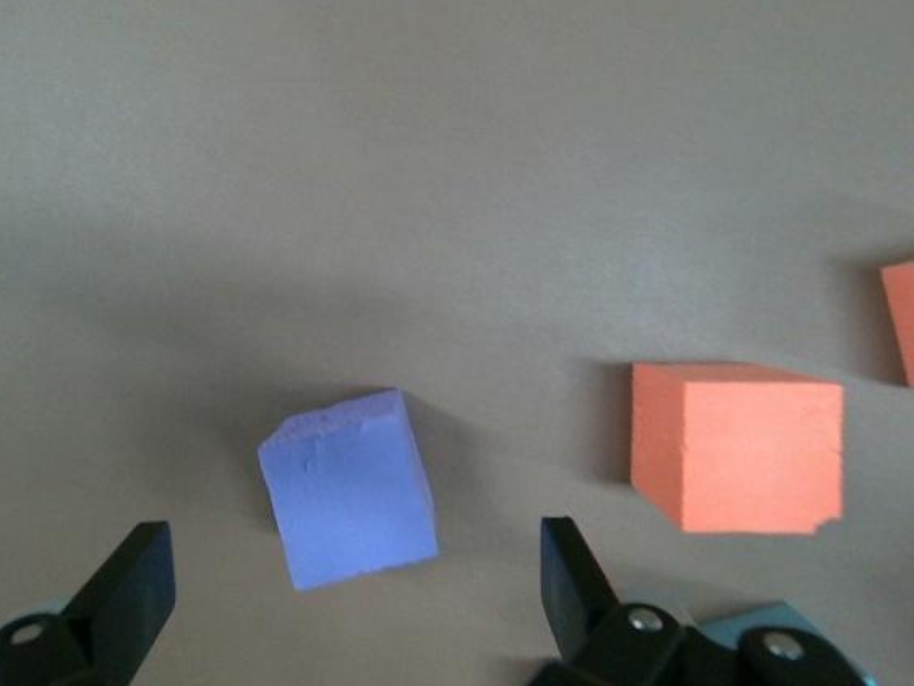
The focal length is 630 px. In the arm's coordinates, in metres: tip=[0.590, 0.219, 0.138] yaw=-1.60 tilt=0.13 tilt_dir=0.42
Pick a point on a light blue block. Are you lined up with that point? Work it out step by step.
Light blue block: pixel (354, 508)
Where the gripper would land: (381, 452)
Gap right in the image ≈ -0.011 m
Gap up in the image ≈ -0.022 m
Image right, in the arm's axes = (cos(yaw), sin(yaw)) = (cos(-1.60), sin(-1.60)) = (-0.029, -1.000)
Image up, in the arm's axes = (-sin(yaw), cos(yaw)) = (1.000, -0.029)
Move = gap right × image right + gap up × image up = -0.011 × (-0.029, -1.000) + (-0.022) × (1.000, -0.029) = (-0.022, 0.012) m
Target = tip + move = (0.590, 0.219) + (-0.022, 0.012) = (0.568, 0.231) m
Length of the move = √((-0.022)² + 0.012²) = 0.025 m
Lined up (within 0.02 m)? 0.025 ≥ 0.02, so no
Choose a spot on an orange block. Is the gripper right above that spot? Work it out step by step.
Orange block: pixel (736, 441)
Where the gripper would land: (381, 452)
Gap right in the image ≈ 0.138 m
Gap up in the image ≈ 0.002 m
Image right, in the arm's axes = (cos(yaw), sin(yaw)) = (cos(-1.60), sin(-1.60)) = (-0.029, -1.000)
Image up, in the arm's axes = (-sin(yaw), cos(yaw)) = (1.000, -0.029)
Move = gap right × image right + gap up × image up = 0.138 × (-0.029, -1.000) + 0.002 × (1.000, -0.029) = (-0.002, -0.138) m
Target = tip + move = (0.590, 0.219) + (-0.002, -0.138) = (0.588, 0.081) m
Length of the move = √((-0.002)² + (-0.138)²) = 0.138 m
Lined up (within 0.02 m)? 0.138 ≥ 0.02, so no
